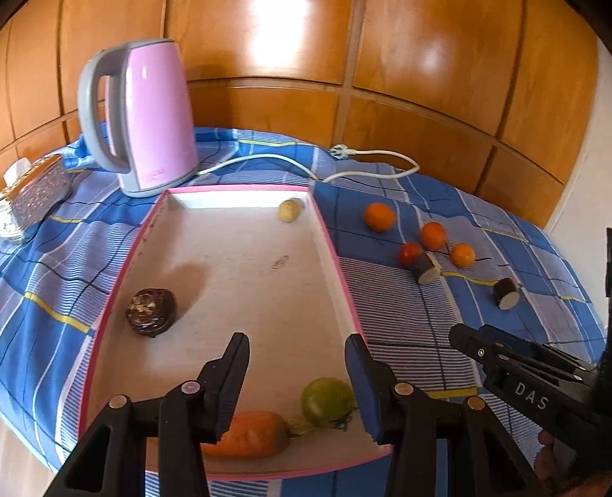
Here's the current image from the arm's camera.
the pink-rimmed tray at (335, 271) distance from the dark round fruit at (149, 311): 0.15 metres
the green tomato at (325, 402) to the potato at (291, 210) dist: 0.22 metres
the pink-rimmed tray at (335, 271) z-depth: 0.22 metres
